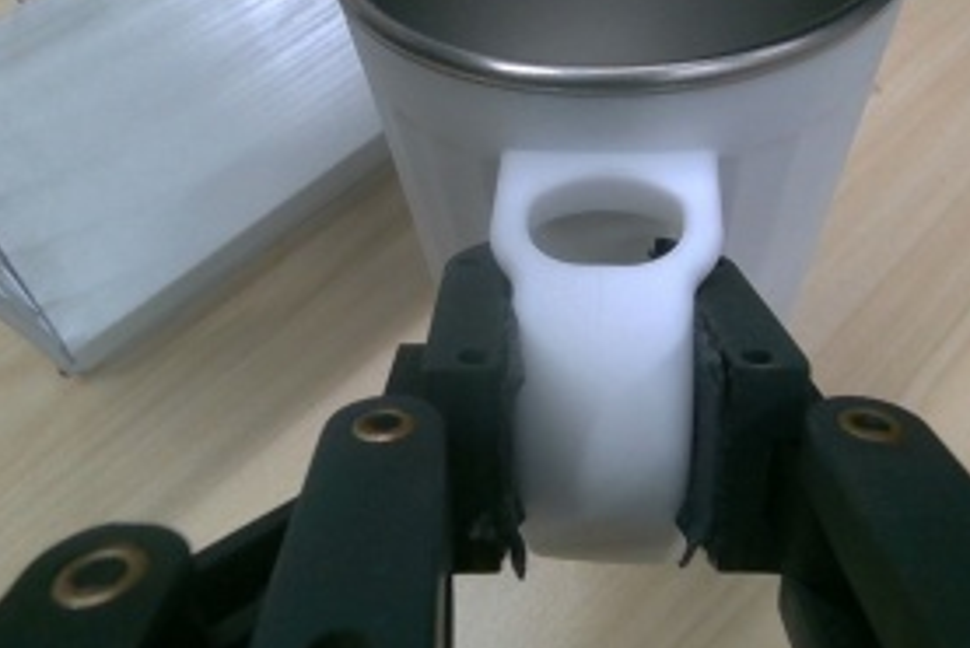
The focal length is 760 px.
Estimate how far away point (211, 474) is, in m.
0.195
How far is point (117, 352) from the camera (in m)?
0.213
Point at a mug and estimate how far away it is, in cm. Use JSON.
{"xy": [618, 92], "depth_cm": 9.1}
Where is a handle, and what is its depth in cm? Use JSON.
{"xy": [586, 211], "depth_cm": 10.7}
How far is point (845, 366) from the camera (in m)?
0.200
